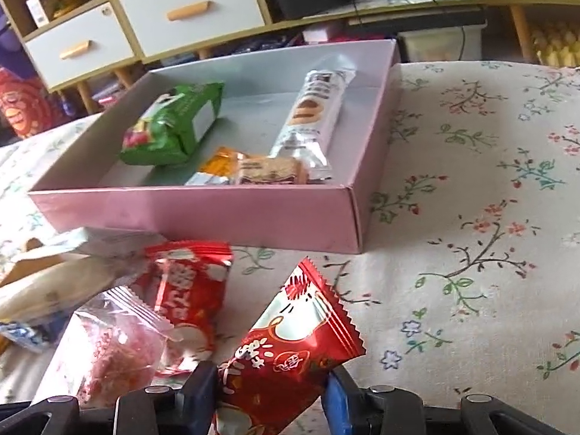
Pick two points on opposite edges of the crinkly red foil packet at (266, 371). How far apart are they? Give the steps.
Actual size ~ 2.7 cm
Edge pixels: (239, 343), (304, 410)
Size in the image = sqrt((304 - 239)**2 + (410 - 343)**2) = 93 px
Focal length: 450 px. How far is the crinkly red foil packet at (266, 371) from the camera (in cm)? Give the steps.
Distance = focal length * actual size / size in the image = 450 * 2.7 / 93 = 13.1 cm
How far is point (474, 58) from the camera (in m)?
0.938
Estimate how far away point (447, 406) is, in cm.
16.1
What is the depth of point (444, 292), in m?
0.197
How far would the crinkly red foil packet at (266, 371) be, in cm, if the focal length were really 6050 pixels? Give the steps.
Distance = focal length * actual size / size in the image = 6050 * 2.7 / 93 = 175.6 cm
